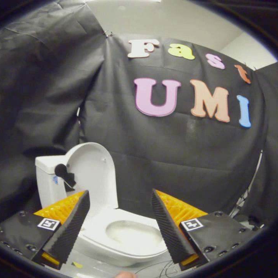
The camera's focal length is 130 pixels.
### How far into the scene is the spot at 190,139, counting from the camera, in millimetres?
763 millimetres

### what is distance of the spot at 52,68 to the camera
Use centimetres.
46.8 centimetres

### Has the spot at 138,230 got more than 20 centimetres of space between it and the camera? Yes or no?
yes

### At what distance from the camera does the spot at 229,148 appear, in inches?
28.8 inches

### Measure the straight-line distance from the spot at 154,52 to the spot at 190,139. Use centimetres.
84.6 centimetres

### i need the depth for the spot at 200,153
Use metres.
0.753 metres

